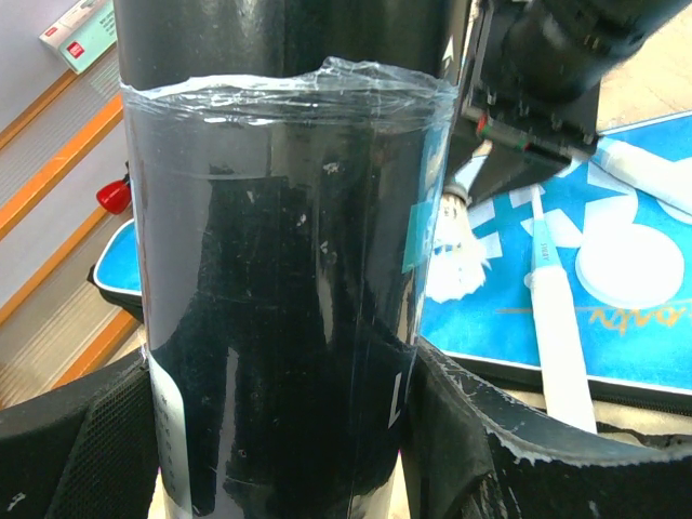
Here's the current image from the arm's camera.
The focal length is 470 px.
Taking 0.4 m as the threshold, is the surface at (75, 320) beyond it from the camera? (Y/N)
Y
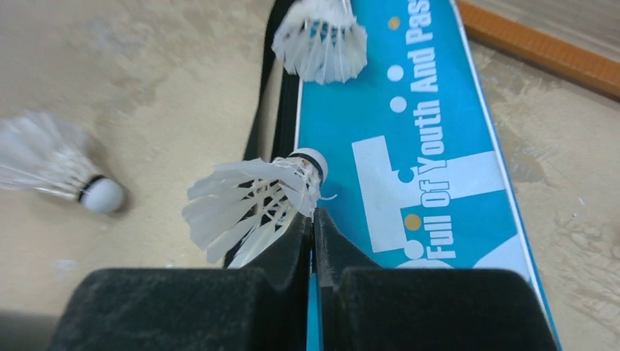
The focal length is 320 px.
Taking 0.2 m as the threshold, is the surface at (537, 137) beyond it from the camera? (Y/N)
Y
